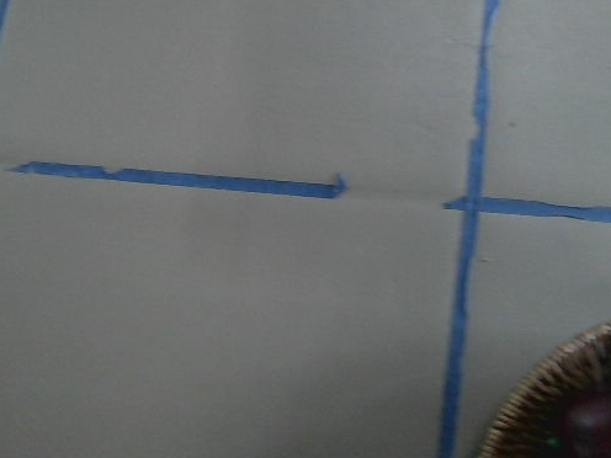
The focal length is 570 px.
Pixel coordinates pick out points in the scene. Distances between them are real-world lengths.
[request] How far is pixel (x=96, y=390) away from pixel (x=501, y=105)?
[reply] 0.347 m
[request] Tell me the distance from the viewpoint to pixel (x=517, y=106).
[reply] 0.392 m
[request] Distance of pixel (x=439, y=107) relative to pixel (x=189, y=9)?
[reply] 0.212 m
